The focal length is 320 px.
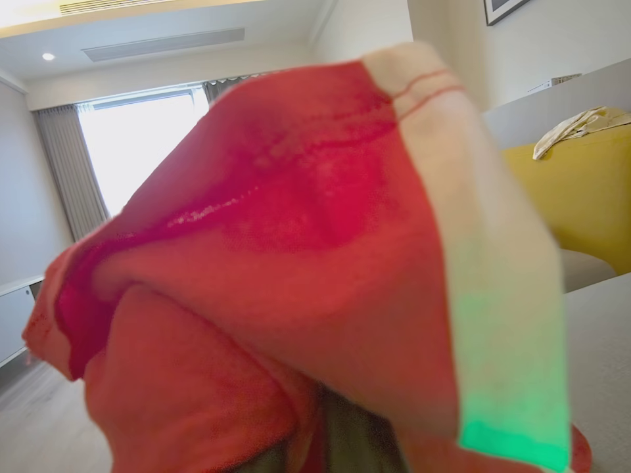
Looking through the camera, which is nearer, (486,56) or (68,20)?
(486,56)

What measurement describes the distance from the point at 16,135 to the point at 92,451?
9.327 feet

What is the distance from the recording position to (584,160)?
0.848m

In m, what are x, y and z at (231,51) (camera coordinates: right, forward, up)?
(-0.839, 3.155, 1.836)

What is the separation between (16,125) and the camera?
259.5cm

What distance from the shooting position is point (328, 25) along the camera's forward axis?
9.169 ft

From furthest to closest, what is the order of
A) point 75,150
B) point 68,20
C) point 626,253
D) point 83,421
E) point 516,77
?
point 75,150
point 68,20
point 516,77
point 83,421
point 626,253

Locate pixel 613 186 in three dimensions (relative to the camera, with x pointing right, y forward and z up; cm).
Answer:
(72.0, 78.7, 12.2)

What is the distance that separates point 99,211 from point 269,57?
226.3 cm

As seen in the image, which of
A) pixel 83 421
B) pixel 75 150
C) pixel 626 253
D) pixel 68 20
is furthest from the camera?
pixel 75 150

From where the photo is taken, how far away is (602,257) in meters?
0.823

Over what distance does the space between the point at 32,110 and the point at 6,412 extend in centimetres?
279.9

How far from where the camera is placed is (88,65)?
2871 mm

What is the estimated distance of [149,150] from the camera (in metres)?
3.280

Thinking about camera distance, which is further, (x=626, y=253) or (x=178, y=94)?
(x=178, y=94)

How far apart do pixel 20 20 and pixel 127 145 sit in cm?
126.0

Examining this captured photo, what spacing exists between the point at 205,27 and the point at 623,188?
3.131m

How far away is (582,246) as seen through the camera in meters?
0.867

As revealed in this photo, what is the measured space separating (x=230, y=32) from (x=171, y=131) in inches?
44.66

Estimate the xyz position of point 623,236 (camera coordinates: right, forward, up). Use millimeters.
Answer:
(736, 779, 1)

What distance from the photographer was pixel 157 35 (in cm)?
271.0

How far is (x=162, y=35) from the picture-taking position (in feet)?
8.996
